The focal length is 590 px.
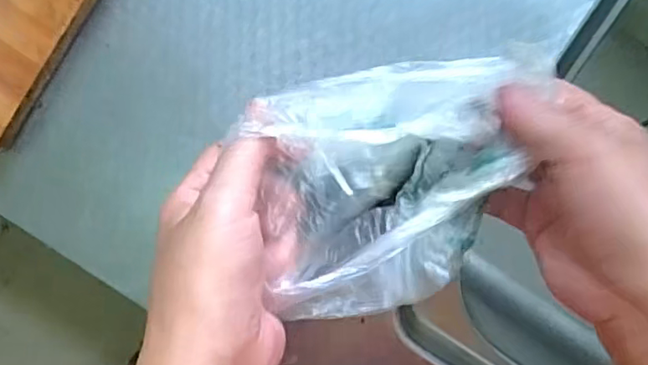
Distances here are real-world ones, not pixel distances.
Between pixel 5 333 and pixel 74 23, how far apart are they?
98.0cm

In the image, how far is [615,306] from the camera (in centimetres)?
23.8

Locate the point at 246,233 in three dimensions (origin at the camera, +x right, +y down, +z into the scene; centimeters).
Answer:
(-3.1, 2.0, 23.7)

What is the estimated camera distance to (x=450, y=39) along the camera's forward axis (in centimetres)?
36.1

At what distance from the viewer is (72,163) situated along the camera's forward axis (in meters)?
0.377

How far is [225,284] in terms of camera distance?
23.0 centimetres

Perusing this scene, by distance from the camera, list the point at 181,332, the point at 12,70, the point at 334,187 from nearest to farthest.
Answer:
1. the point at 181,332
2. the point at 334,187
3. the point at 12,70

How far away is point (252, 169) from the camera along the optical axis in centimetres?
24.8

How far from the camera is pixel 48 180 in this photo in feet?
1.238

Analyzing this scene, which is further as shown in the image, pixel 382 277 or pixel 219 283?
pixel 382 277

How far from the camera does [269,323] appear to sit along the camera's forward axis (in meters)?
0.258

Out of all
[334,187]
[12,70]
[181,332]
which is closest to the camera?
[181,332]

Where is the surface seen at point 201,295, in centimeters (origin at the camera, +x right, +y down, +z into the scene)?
(-4.7, 4.3, 22.7)

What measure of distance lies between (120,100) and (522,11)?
25.4 cm

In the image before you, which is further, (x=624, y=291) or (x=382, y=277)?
(x=382, y=277)

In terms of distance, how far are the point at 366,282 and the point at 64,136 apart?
0.222m

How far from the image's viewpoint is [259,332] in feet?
0.818

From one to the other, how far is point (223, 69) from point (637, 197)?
24.4 centimetres

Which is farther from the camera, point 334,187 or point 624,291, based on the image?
point 334,187

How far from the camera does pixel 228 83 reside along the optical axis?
36.8 centimetres

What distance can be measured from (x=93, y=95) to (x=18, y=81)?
43 millimetres

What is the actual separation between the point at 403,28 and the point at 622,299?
7.89 inches

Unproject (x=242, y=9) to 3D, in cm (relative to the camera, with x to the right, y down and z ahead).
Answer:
(-5.0, -10.7, 36.6)
